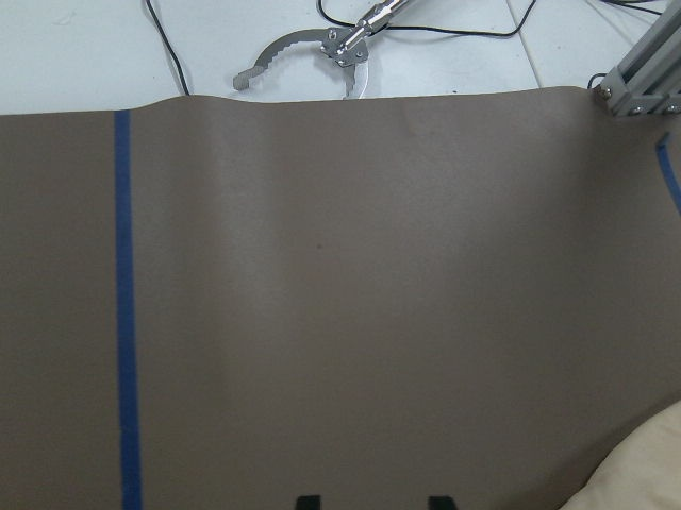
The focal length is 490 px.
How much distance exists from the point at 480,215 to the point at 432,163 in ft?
0.17

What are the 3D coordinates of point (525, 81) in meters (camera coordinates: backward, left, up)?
(-0.548, -0.204, 0.196)

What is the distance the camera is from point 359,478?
0.27 meters

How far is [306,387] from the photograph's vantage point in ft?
0.95

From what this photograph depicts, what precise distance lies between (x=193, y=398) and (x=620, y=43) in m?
0.62

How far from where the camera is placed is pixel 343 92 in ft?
1.67

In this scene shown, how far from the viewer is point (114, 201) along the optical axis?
318 mm

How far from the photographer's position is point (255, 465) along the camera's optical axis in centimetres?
26.9

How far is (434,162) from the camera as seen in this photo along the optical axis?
14.25 inches

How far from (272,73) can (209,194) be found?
23.5 centimetres

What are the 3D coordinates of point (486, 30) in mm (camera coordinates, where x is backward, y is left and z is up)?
(-571, -168, 263)

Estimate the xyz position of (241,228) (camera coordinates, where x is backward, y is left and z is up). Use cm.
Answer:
(-32.2, 6.5, 1.9)

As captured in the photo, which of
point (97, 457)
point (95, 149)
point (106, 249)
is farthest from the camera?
point (95, 149)

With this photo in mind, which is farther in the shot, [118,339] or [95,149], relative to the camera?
[95,149]

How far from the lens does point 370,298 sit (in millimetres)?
315

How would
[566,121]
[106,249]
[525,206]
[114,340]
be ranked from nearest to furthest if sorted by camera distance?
[114,340], [106,249], [525,206], [566,121]

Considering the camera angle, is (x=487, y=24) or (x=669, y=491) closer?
(x=669, y=491)

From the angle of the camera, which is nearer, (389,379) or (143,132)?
(389,379)

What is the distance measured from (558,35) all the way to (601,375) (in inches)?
17.32

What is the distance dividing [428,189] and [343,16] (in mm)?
305

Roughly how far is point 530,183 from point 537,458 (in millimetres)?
191

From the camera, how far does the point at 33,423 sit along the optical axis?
26.2 centimetres

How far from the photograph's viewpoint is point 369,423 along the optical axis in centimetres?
28.5
